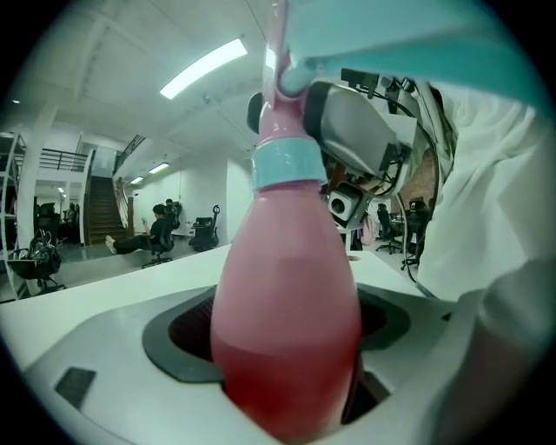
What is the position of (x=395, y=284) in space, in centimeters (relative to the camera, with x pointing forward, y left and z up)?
(28.1, -32.9, -17.7)

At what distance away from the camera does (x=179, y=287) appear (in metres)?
0.286

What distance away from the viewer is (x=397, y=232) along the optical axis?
2599 millimetres

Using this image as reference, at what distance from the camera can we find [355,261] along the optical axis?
52.1cm

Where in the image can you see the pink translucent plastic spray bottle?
[287,322]

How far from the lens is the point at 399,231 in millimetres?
2585

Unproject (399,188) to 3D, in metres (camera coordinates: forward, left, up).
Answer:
(0.096, -0.111, 0.032)

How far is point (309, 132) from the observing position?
0.221 ft

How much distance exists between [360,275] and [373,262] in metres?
0.155

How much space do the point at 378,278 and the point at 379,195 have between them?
0.357m

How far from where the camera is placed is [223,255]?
1.951 feet

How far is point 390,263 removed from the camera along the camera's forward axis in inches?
82.83

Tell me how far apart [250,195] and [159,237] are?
2.561 m

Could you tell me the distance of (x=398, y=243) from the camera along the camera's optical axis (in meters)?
2.627
